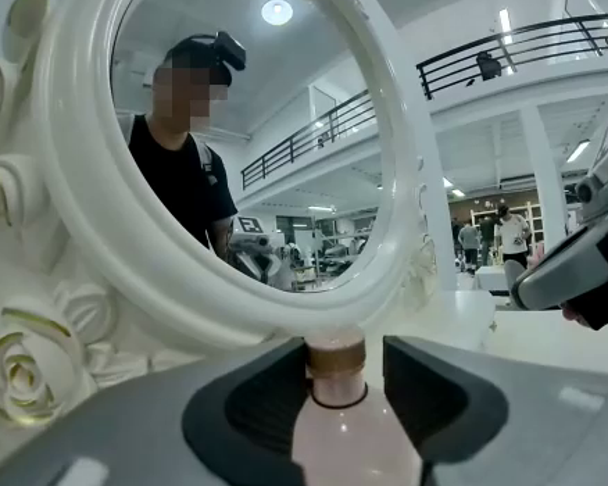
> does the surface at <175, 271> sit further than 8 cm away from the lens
yes
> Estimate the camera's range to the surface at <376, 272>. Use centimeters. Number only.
25.8
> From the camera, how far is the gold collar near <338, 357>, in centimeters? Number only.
9.5
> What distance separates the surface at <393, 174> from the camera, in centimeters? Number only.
36.8
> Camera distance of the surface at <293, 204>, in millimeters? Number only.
5006
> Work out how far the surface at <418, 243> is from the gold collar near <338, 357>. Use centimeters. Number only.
33.4
